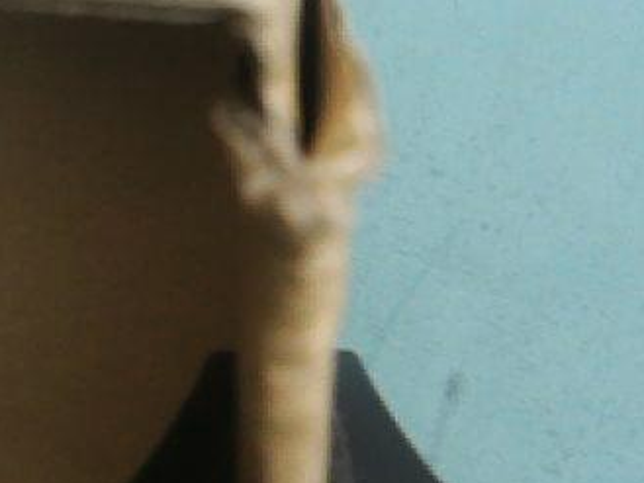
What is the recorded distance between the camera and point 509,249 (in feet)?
1.178

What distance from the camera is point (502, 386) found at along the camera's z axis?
35.5 cm

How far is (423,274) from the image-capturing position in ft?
1.154

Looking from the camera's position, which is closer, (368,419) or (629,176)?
(368,419)

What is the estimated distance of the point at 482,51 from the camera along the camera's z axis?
36.2 cm

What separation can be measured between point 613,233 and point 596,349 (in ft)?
0.141

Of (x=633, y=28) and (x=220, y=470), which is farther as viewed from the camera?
(x=633, y=28)

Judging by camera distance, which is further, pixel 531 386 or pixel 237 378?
pixel 531 386

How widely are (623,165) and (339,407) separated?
292 mm

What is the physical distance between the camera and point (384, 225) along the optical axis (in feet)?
1.149

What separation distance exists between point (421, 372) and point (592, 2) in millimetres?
155

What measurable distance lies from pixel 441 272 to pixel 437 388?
41 millimetres

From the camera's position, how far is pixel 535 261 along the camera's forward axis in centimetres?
36.0

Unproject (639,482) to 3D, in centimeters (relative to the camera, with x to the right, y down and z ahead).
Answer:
(11.3, 8.5, 36.2)

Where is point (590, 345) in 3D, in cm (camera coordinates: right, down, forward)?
(9.7, 3.7, 36.2)

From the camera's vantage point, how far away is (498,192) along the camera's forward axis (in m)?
0.359

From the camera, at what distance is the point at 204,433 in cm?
9.7

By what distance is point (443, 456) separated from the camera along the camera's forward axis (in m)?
0.349

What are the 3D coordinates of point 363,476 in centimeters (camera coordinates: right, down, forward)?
(0.4, 2.1, 9.1)

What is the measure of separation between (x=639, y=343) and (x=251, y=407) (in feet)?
0.952

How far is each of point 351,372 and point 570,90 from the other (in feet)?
0.923
